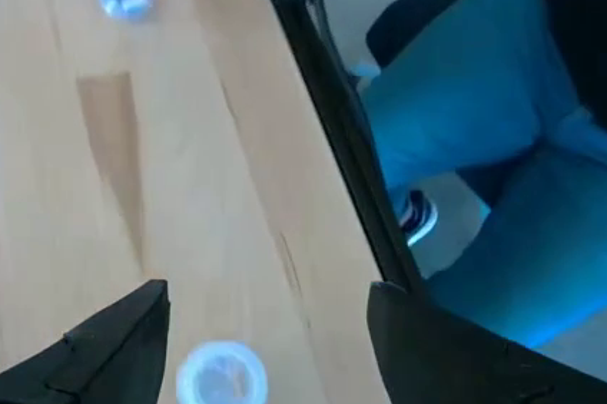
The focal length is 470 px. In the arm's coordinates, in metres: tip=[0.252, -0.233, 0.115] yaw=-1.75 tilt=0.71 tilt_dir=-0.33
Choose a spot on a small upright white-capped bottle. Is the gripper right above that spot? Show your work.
Small upright white-capped bottle: at (222, 386)
Going straight down, the gripper lands at: (225, 351)
Gap right in the picture ≈ -0.001 m
Gap up in the picture ≈ -0.015 m
Picture right, in the arm's axes = (cos(yaw), sin(yaw)) = (cos(-1.75), sin(-1.75)) = (-0.178, -0.984)
Picture up, in the arm's axes = (-sin(yaw), cos(yaw)) = (0.984, -0.178)
Move = gap right * picture right + gap up * picture up = -0.001 * (-0.178, -0.984) + (-0.015) * (0.984, -0.178) = (-0.015, 0.004) m
Target = tip + move = (0.252, -0.233) + (-0.015, 0.004) = (0.237, -0.229) m
Length of the move = sqrt((-0.015)^2 + 0.004^2) = 0.016 m
Lined up (within 0.02 m)? 0.016 < 0.02, so yes
